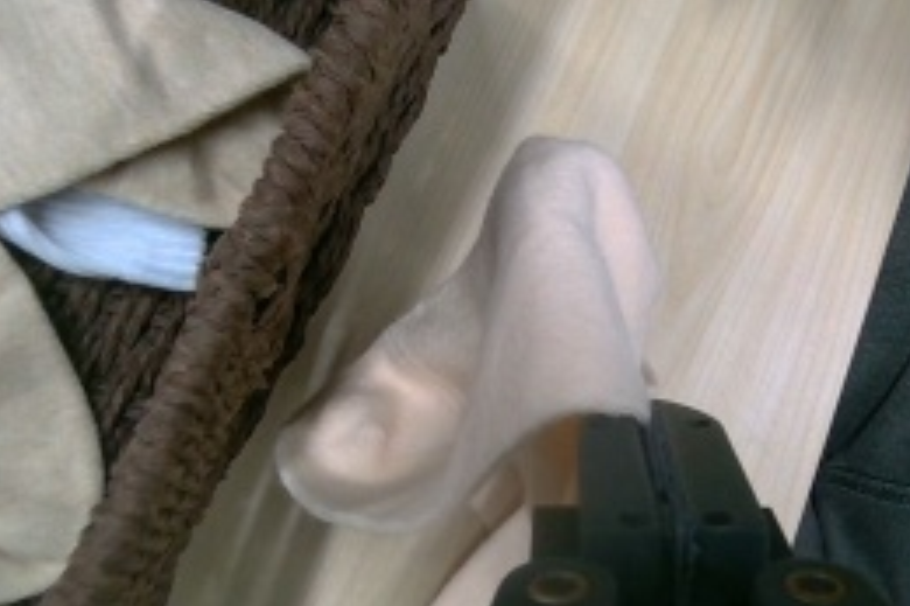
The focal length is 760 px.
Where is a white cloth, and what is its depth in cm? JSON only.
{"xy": [99, 236], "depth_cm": 18.8}
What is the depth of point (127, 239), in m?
0.190
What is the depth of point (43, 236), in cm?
18.5
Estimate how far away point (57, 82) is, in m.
0.174
